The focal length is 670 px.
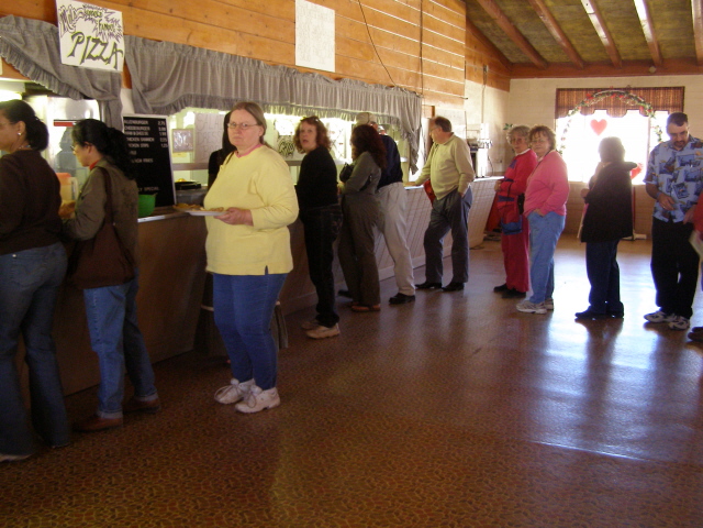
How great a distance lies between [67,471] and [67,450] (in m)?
0.22

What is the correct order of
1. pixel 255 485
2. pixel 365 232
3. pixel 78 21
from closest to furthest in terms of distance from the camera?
pixel 255 485 → pixel 78 21 → pixel 365 232

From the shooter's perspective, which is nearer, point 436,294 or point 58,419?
point 58,419

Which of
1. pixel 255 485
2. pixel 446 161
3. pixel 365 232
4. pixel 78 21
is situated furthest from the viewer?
pixel 446 161

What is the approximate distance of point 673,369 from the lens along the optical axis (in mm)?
4352

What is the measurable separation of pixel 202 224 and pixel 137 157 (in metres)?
0.88

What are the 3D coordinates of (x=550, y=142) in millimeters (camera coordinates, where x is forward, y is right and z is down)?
(5555, 1657, -1009)

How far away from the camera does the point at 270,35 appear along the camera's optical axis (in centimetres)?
596

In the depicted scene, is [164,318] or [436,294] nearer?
[164,318]

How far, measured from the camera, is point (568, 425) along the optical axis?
345 cm

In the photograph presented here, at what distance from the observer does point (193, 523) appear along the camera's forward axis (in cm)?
255

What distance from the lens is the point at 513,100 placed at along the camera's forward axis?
1334 centimetres

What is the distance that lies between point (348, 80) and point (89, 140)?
4.37 metres

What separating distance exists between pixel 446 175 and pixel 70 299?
386 centimetres

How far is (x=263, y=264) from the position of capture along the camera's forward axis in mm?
3256

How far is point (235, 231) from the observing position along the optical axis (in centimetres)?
324

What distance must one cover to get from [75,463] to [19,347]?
78 cm

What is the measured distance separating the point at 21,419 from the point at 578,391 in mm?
2969

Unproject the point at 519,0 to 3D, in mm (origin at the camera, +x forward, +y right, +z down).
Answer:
(10398, 2606, -4093)

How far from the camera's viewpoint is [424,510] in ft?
8.67

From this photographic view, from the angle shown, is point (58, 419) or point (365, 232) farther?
point (365, 232)

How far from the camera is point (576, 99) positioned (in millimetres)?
12727

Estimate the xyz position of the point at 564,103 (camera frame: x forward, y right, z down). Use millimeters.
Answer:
(12875, 4095, -3079)
